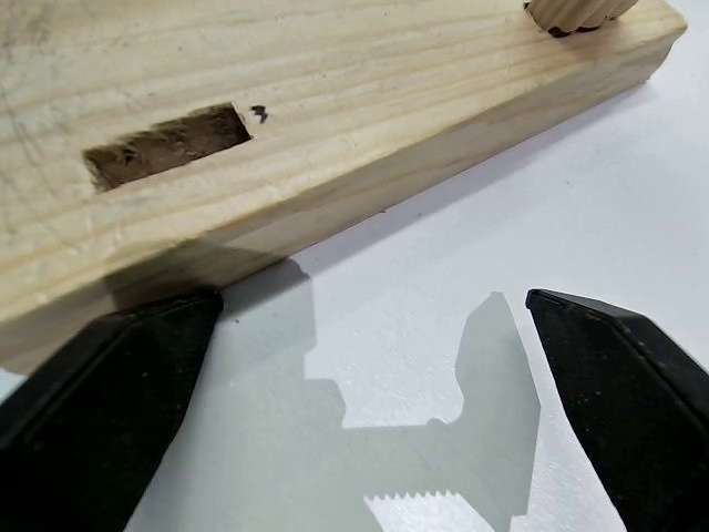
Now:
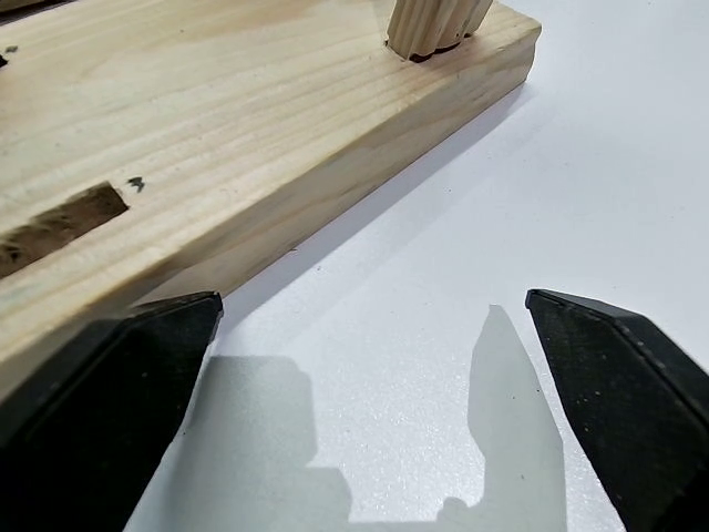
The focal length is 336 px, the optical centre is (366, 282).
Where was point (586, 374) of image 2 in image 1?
on the gripper
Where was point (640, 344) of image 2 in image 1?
on the gripper
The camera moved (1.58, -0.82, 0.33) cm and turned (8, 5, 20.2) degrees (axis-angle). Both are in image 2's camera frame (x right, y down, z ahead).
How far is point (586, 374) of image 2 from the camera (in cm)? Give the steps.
In image 1: it moves with the camera, so can't triangulate
Estimated depth ~ 7.3 cm
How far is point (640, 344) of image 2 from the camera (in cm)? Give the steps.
In image 1: it moves with the camera, so can't triangulate
Estimated depth ~ 5.5 cm
